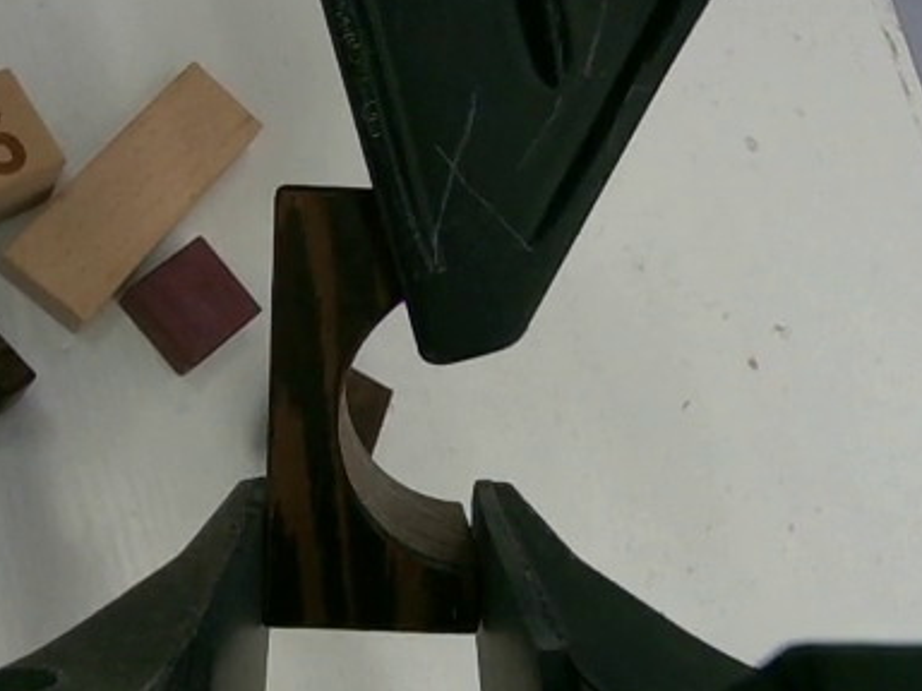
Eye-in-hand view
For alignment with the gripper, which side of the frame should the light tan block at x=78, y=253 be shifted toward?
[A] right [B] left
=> [A] right
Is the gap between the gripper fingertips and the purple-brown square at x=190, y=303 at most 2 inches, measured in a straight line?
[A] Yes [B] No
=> [B] No
